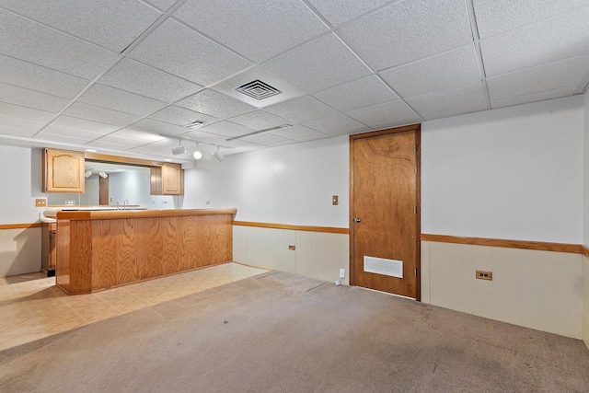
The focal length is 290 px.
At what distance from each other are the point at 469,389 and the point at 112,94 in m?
3.60

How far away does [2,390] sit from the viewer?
5.91ft

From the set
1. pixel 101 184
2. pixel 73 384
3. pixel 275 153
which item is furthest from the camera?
pixel 101 184

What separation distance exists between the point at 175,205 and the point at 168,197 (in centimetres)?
31

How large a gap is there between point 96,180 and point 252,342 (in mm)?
9312

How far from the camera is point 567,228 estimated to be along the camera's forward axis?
8.77 ft

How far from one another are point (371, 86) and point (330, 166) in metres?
1.91

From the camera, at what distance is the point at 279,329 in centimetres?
271

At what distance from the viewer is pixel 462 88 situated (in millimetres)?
2514

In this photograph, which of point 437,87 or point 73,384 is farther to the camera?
point 437,87

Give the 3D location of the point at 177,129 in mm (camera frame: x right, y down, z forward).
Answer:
(-1570, -899, 3859)

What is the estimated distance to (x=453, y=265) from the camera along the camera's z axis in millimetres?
3244

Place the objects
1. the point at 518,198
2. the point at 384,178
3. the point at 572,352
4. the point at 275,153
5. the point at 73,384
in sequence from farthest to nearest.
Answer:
the point at 275,153
the point at 384,178
the point at 518,198
the point at 572,352
the point at 73,384

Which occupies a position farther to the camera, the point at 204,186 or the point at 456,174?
the point at 204,186

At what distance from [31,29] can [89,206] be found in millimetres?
6003

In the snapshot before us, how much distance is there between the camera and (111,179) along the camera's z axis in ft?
30.5

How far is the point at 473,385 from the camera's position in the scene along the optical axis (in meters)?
1.91

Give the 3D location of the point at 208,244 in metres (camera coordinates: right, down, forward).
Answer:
(-1.56, 0.87, 5.23)

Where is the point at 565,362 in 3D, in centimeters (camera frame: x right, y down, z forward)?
(207, 126, 220)

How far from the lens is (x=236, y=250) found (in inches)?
221

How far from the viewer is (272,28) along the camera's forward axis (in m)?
1.65

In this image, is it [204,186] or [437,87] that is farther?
[204,186]

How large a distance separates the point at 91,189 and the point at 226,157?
596 centimetres
